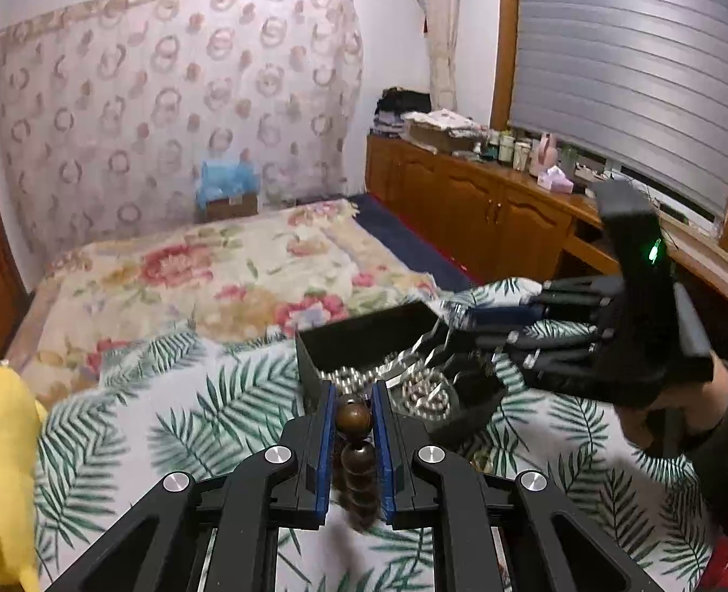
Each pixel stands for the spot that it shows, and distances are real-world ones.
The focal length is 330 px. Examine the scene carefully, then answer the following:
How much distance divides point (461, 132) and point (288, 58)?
1.104 meters

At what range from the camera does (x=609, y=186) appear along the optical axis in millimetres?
134

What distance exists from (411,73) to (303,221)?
61.24 inches

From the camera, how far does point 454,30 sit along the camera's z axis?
1.581m

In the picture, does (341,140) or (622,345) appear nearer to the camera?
(622,345)

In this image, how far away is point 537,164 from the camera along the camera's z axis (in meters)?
1.387

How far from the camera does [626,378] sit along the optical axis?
0.121m

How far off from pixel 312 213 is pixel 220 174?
82.4 centimetres

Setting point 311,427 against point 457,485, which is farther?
point 311,427

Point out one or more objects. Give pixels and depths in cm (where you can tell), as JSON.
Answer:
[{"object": "black jewelry box", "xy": [371, 343], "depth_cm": 31.1}, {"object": "brown wooden bead bracelet", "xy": [354, 419]}, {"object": "wooden cabinet", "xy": [490, 211], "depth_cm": 146.4}]

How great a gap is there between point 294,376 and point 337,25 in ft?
7.151

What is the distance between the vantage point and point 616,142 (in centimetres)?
115.4

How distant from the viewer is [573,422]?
26.8 centimetres

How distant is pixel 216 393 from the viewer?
0.271m

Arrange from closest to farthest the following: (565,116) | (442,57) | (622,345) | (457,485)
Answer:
(457,485) < (622,345) < (565,116) < (442,57)

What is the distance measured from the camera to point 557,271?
1.252 m

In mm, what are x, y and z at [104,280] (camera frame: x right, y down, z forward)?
(-856, -59, 854)

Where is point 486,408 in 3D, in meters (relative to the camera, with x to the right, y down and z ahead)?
(0.094, 0.085, 0.231)
